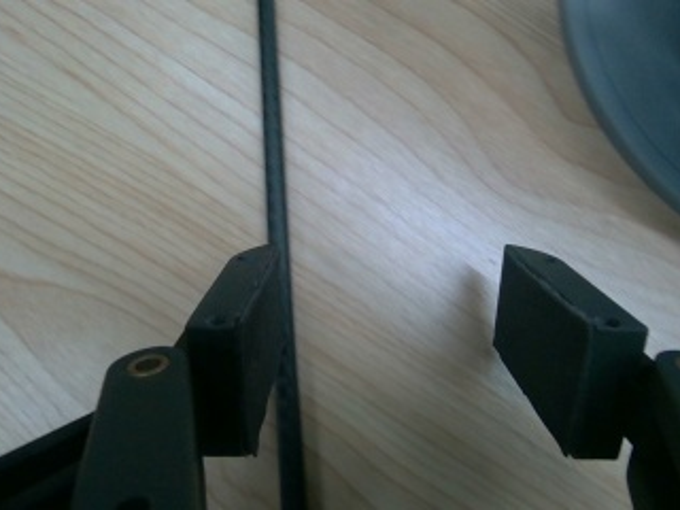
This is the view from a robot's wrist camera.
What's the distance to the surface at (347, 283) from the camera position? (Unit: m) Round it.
The depth is 0.12m.
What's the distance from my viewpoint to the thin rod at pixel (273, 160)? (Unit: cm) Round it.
The thin rod at pixel (273, 160) sits about 12cm away.
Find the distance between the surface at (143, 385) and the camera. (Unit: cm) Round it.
About 6cm.
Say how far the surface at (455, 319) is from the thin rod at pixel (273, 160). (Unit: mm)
Close to 62mm.
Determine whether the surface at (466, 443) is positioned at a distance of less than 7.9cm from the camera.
no
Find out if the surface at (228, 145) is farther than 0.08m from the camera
yes
